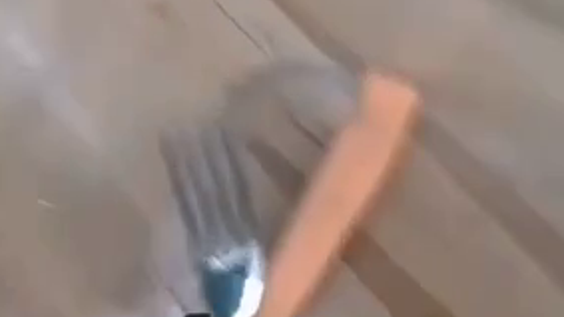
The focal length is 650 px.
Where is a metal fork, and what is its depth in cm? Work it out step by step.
Pixel: (200, 152)
Edges: (200, 276), (264, 260)
Size in pixels = √((264 - 200)² + (276 - 260)²) = 66 px
Physical size ≈ 2.3 cm
Distance = focal length × physical size / size in pixels = 650 × 2.3 / 66 = 22.7 cm
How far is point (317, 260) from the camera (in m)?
0.210
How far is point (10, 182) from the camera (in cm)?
25.4
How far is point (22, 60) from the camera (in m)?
0.262
